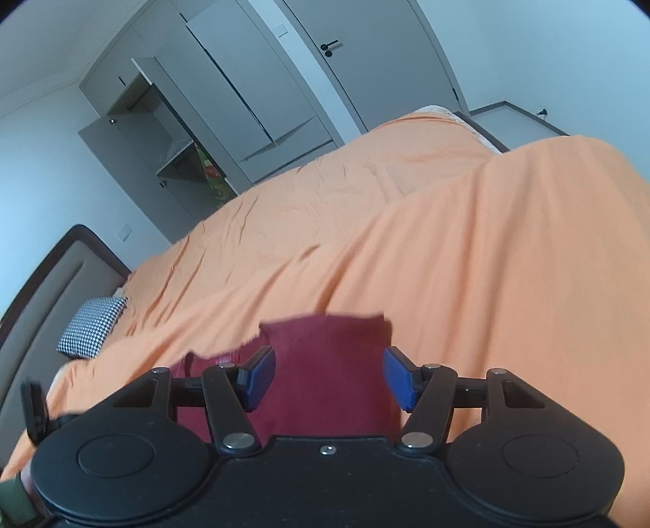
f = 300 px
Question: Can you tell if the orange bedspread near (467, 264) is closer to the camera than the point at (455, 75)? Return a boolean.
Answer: true

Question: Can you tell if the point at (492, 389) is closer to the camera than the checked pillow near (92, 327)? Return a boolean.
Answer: true

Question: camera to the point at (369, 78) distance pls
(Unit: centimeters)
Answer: 188.7

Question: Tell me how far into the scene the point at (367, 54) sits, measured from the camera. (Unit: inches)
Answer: 69.1

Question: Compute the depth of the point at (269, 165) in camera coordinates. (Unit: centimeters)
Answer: 241.9

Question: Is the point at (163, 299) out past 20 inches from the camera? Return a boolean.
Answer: true

